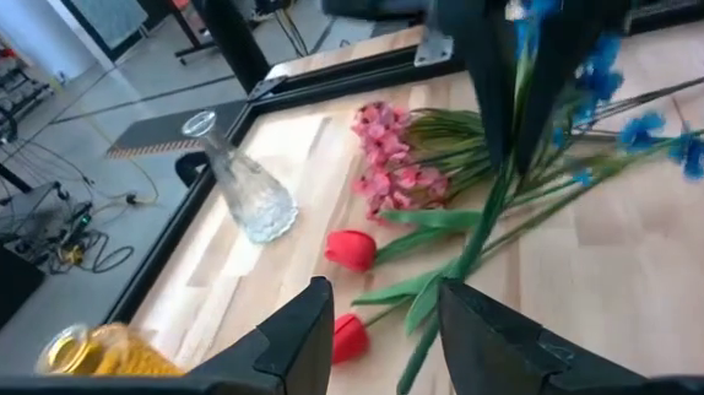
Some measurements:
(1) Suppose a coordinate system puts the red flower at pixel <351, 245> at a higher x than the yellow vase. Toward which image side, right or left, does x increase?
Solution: Right
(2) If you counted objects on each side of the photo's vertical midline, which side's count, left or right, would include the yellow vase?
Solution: Left
